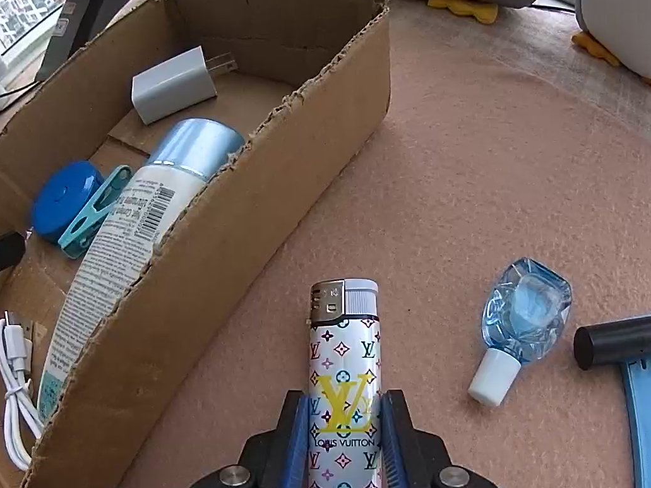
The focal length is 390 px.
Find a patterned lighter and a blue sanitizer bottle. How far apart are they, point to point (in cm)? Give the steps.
Patterned lighter: at (343, 476), depth ≈ 11.1 cm
Blue sanitizer bottle: at (525, 314), depth ≈ 12.7 cm
Difference in the image plane ≈ 8.0 cm
Depth difference = 12.7 − 11.1 = 1.6 cm
Total distance = √(difference in the image plane² + depth difference²) = √(8.0² + 1.6²) = 8.2 cm
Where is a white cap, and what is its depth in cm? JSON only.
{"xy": [497, 371], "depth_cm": 12.4}
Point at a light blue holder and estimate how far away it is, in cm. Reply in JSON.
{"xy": [76, 237], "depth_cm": 15.7}
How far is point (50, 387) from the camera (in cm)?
11.3
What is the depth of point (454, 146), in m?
0.176
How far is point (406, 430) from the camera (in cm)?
9.4
